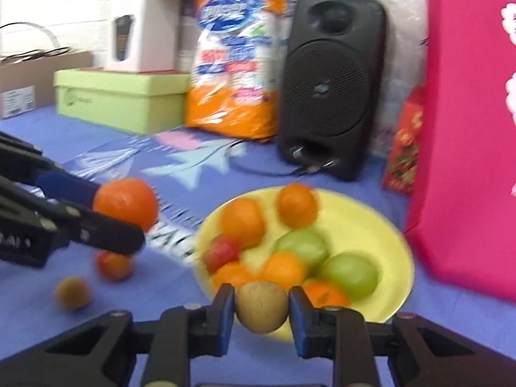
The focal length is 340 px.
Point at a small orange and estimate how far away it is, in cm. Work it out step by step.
Location: (297, 205)
Opposite edges: (276, 210), (317, 200)
Apparent size = √((317 - 276)² + (210 - 200)²) = 42 px
Actual size ≈ 4.0 cm
Distance = focal length × actual size / apparent size = 340 × 4.0 / 42 = 32.4 cm
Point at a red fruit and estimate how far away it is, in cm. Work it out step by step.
Location: (224, 250)
Opposite edges: (203, 261), (238, 242)
Apparent size = √((238 - 203)² + (261 - 242)²) = 40 px
Actual size ≈ 3.1 cm
Distance = focal length × actual size / apparent size = 340 × 3.1 / 40 = 26.4 cm
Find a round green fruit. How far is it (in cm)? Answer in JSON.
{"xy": [350, 271], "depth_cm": 23.7}
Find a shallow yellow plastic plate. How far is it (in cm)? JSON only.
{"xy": [350, 225], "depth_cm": 33.2}
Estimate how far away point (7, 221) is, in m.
0.09
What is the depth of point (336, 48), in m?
0.36
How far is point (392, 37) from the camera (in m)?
0.42
